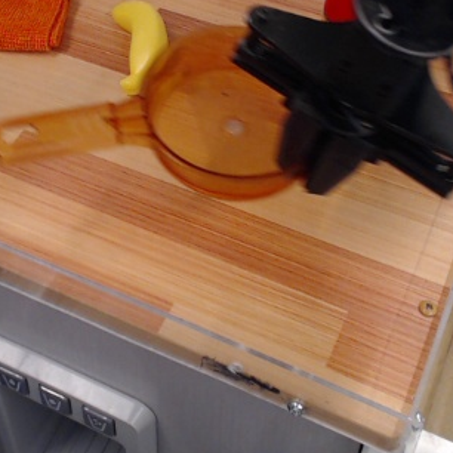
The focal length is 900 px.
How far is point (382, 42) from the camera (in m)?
0.297
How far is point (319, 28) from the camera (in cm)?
35.3
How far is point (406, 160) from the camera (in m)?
0.352
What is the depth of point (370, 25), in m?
0.298
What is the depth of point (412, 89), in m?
0.344
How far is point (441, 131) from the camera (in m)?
0.336
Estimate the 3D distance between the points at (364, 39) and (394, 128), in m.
0.042
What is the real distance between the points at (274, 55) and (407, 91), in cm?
5.5
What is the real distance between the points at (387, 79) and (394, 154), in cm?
4.6
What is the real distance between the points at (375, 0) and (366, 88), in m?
0.038
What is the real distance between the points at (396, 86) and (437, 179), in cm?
5.2
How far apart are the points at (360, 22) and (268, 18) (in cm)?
5.6
